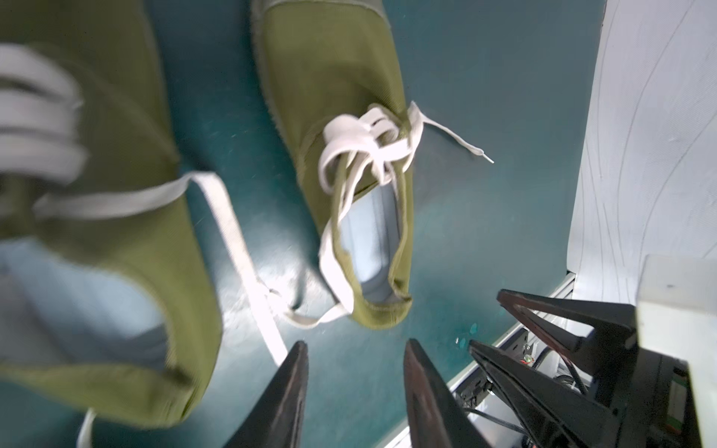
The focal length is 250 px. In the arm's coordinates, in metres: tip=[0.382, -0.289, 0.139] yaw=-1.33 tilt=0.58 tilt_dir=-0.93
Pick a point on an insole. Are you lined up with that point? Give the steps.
Insole: pixel (369, 224)
Where the gripper would land: (273, 249)
Error right in the picture ≈ 0.088 m
Error up in the picture ≈ 0.007 m
Picture right, in the arm's axes = (cos(yaw), sin(yaw)) = (cos(-1.33), sin(-1.33)) = (0.238, -0.971)
Picture up, in the arm's axes = (-sin(yaw), cos(yaw)) = (0.971, 0.238)
Move = error right * picture right + error up * picture up = 0.088 * (0.238, -0.971) + 0.007 * (0.971, 0.238) = (0.028, -0.084) m
Goal = tip + move = (0.382, -0.289) + (0.028, -0.084) = (0.410, -0.373) m
Length of the move = sqrt(0.028^2 + (-0.084)^2) = 0.089 m
Lined up (within 0.02 m)? 0.089 >= 0.02, so no
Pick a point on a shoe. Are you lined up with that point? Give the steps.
Shoe: pixel (325, 50)
Where the gripper would land: (273, 249)
Error right in the picture ≈ 0.029 m
Error up in the picture ≈ 0.125 m
Picture right, in the arm's axes = (cos(yaw), sin(yaw)) = (cos(-1.33), sin(-1.33)) = (0.238, -0.971)
Picture up, in the arm's axes = (-sin(yaw), cos(yaw)) = (0.971, 0.238)
Move = error right * picture right + error up * picture up = 0.029 * (0.238, -0.971) + 0.125 * (0.971, 0.238) = (0.128, 0.002) m
Goal = tip + move = (0.382, -0.289) + (0.128, 0.002) = (0.510, -0.287) m
Length of the move = sqrt(0.128^2 + 0.002^2) = 0.128 m
Lined up (within 0.02 m)? 0.128 >= 0.02, so no
